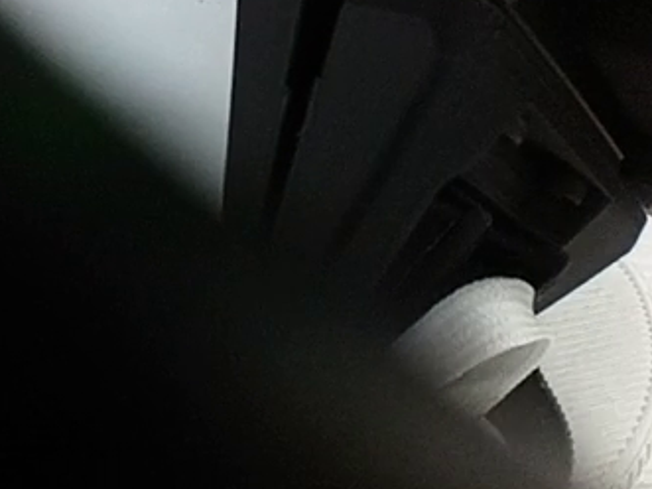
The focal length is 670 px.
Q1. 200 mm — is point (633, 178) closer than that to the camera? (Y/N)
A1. Y

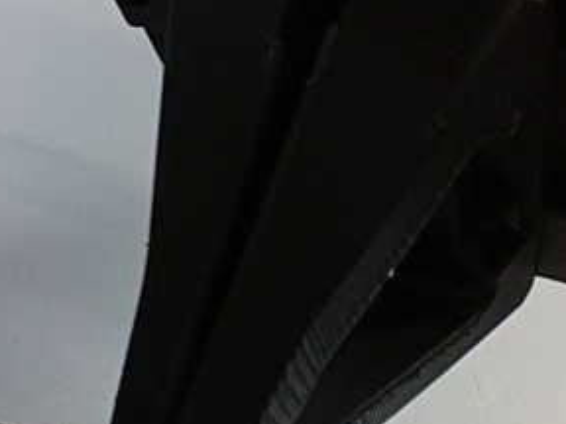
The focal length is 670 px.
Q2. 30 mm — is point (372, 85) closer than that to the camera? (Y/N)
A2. N

